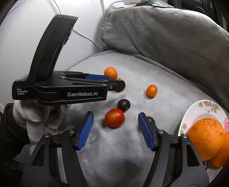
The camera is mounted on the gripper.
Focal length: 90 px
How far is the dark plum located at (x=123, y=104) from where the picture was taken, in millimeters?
Roughly 156 mm from the viewpoint.
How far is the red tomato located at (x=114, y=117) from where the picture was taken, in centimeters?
I'd say 13.3 cm.
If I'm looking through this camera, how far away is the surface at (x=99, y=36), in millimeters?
Somewhere near 351 mm.
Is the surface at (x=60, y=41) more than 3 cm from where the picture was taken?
Yes
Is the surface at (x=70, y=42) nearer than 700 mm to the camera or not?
Yes
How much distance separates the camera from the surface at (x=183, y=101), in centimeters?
Looks like 15.1 cm.
